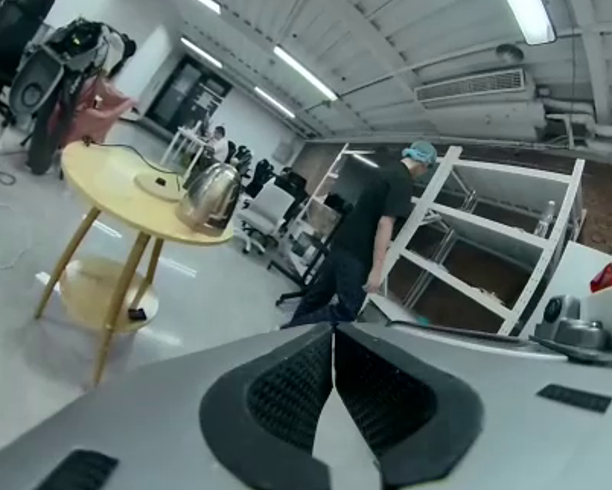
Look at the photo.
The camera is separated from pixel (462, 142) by 215 cm.
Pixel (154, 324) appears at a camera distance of 111 cm.
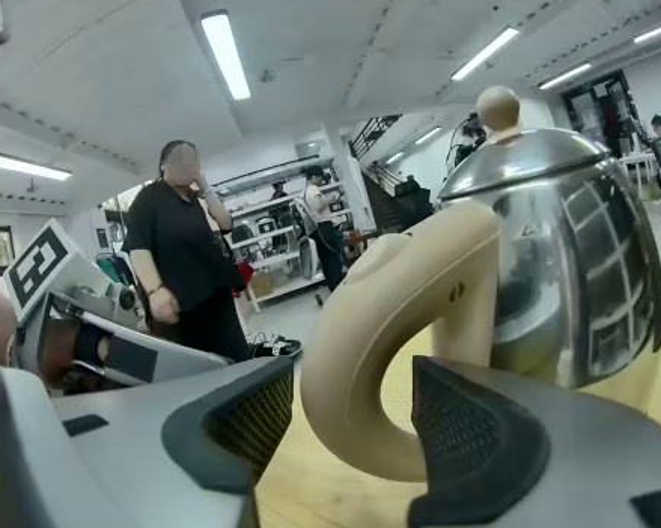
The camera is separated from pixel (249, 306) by 330 cm.
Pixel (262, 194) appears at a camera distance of 360 cm.
